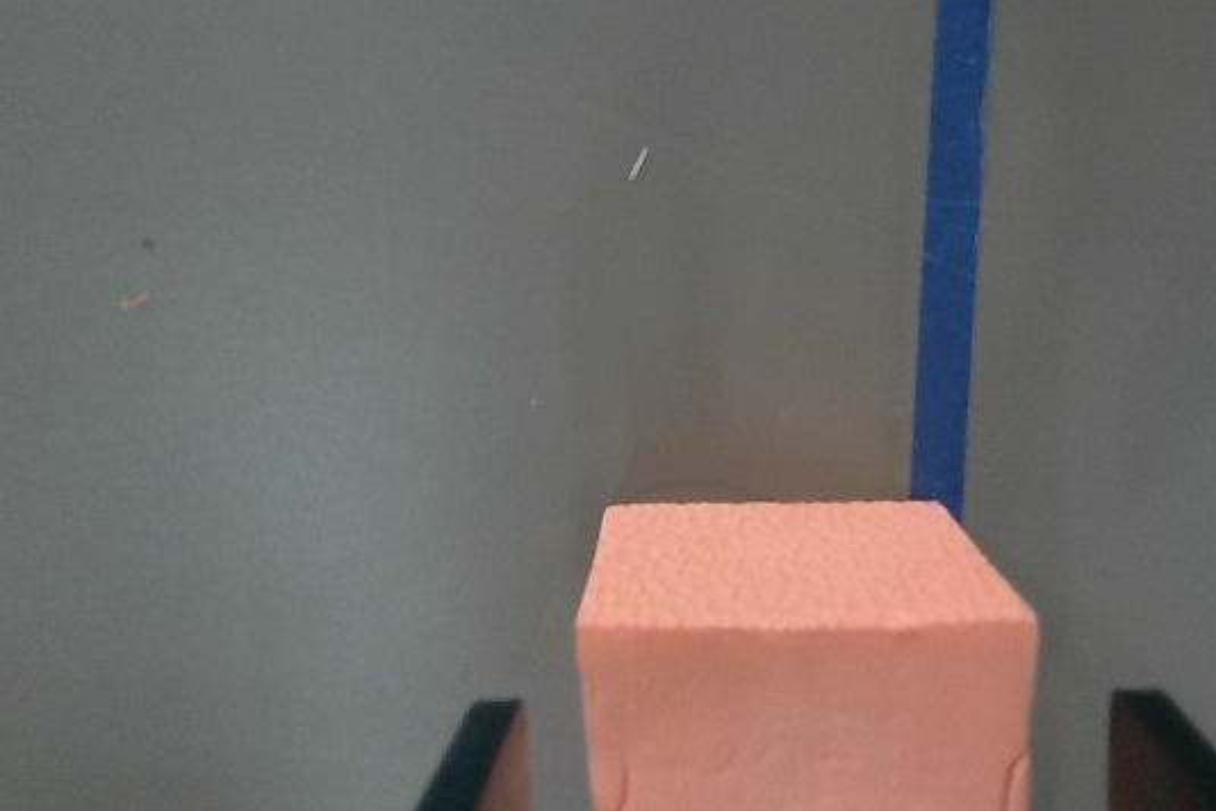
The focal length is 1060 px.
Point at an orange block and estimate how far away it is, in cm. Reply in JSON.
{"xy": [807, 673], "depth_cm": 14.1}
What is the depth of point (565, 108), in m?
0.193
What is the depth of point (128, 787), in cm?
20.4
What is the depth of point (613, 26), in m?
0.192
